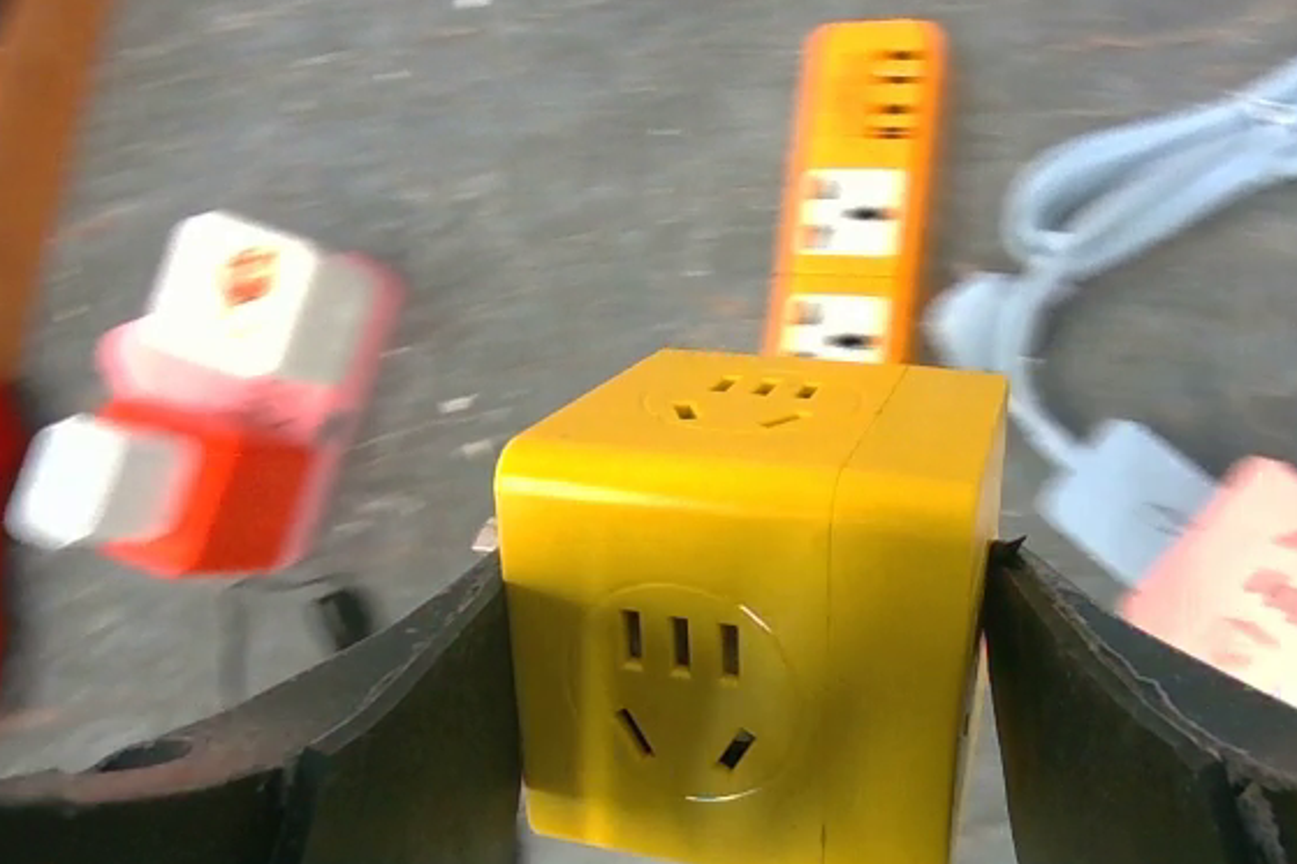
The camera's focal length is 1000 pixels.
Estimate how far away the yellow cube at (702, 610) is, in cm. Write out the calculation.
Actual size: about 5.8 cm
Opposite edges: (508, 586), (975, 644)
Apparent size = sqrt((975 - 508)^2 + (644 - 586)^2) = 471 px
Distance = focal length * actual size / apparent size = 1000 * 5.8 / 471 = 12.3 cm
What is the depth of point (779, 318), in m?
0.382
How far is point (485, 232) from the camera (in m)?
0.470
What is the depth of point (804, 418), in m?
0.133
